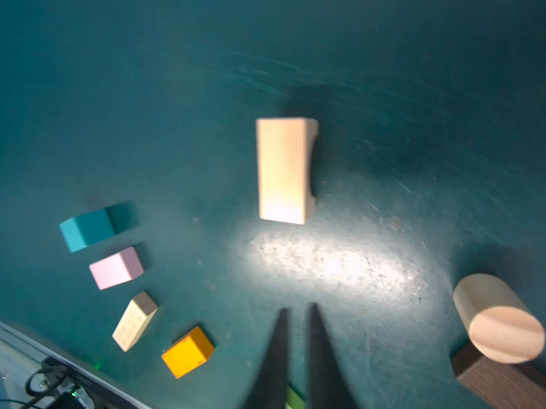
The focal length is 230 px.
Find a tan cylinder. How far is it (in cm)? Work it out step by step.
Pixel: (506, 333)
Edges: (471, 342), (520, 300)
Span in pixels = √((520 - 471)² + (342 - 300)²) = 65 px
Physical span ≈ 3.1 cm
Depth = focal length × physical span / span in pixels = 230 × 3.1 / 65 = 11.0 cm
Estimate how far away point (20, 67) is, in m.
0.251
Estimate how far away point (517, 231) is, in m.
0.128
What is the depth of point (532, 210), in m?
0.124
